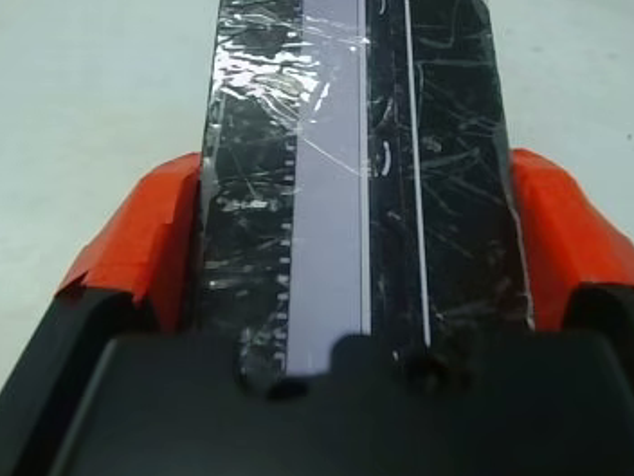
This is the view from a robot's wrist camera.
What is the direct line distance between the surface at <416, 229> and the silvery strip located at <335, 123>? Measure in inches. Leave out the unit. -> 1.2
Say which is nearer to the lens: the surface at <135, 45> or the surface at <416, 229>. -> surface at <416, 229>
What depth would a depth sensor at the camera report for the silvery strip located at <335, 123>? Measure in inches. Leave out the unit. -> 4.5
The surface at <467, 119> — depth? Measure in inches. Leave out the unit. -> 4.5
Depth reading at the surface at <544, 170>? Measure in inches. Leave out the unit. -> 4.2
